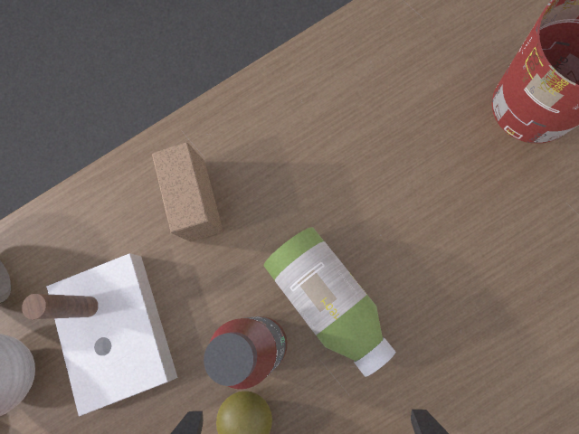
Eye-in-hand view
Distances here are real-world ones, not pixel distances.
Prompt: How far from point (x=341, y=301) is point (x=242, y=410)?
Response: 10.9 cm

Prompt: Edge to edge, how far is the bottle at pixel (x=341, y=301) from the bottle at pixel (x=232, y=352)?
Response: 2.1 cm

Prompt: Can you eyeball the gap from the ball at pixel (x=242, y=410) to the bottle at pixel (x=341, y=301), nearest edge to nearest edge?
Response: 6.3 cm

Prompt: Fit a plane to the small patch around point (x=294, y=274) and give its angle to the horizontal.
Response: 22°

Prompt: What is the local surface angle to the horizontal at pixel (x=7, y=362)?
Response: 64°

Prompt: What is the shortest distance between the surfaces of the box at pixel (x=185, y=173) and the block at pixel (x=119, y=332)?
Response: 4.7 cm

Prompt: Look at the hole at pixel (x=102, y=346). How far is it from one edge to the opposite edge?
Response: 1.5 cm

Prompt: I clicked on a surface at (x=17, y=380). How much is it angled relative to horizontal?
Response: 77°

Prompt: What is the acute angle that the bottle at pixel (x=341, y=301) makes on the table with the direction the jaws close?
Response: 53°

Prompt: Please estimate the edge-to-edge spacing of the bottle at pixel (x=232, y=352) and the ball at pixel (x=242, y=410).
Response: 1.2 cm

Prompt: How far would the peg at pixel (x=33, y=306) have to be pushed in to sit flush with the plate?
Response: 6.9 cm

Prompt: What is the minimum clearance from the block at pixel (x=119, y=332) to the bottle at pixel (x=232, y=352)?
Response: 5.3 cm

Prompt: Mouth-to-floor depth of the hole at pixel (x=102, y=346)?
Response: 1.3 cm

